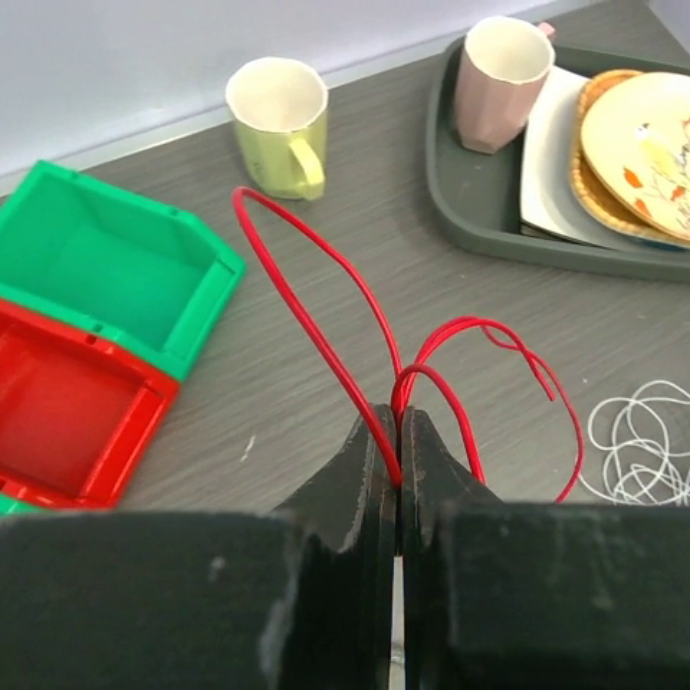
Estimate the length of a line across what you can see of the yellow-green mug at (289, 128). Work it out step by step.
Actual size ≈ 7.4 cm
Endpoints: (235, 128), (325, 128)
Size in the image = 325 - 235 = 90 px
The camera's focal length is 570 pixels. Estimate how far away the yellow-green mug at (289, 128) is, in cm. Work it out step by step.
Distance = focal length × actual size / size in the image = 570 × 7.4 / 90 = 46.9 cm
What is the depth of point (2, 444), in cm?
45.0
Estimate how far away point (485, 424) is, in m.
0.504
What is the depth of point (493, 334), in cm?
53.5
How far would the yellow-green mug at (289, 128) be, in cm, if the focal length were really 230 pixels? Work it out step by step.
Distance = focal length × actual size / size in the image = 230 × 7.4 / 90 = 18.9 cm
